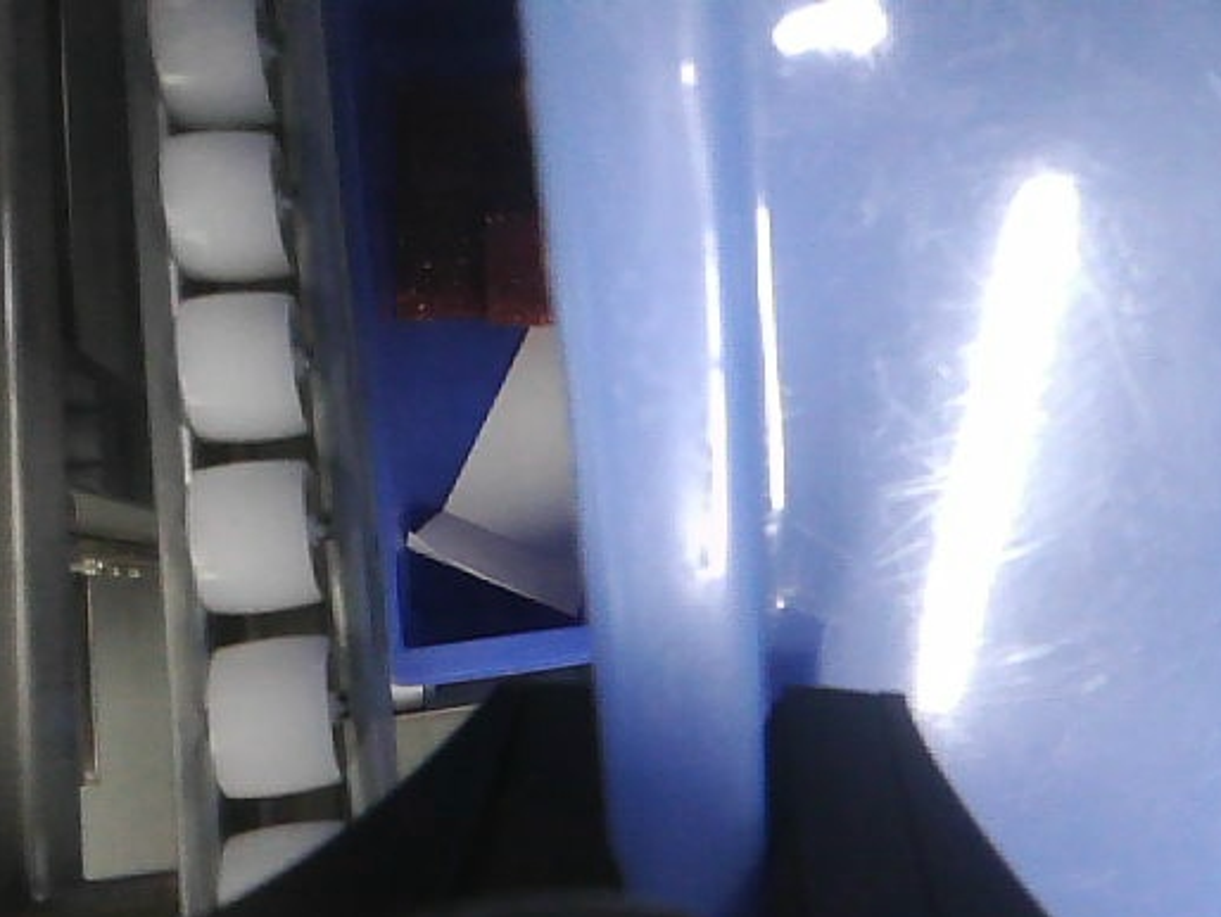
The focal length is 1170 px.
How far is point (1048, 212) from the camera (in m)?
0.133
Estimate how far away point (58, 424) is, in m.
0.258
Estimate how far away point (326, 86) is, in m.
0.261
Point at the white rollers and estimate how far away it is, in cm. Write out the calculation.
Location: (241, 526)
Edge pixels: (248, 464), (259, 614)
Size in pixels = sqrt((259 - 248)**2 + (614 - 464)**2) = 150 px
Real size ~ 3.1 cm
Depth = focal length * real size / size in pixels = 1170 * 3.1 / 150 = 24.2 cm
